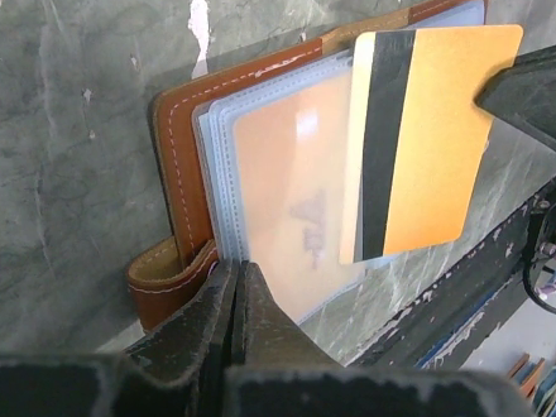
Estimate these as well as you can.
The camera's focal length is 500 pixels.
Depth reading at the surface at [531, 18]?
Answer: 25.2 centimeters
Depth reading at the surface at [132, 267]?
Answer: 13.1 centimeters
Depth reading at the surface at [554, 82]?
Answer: 15.5 centimeters
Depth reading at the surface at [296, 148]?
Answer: 14.7 centimeters
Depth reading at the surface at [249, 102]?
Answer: 12.9 centimeters
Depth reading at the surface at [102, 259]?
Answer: 12.6 centimeters
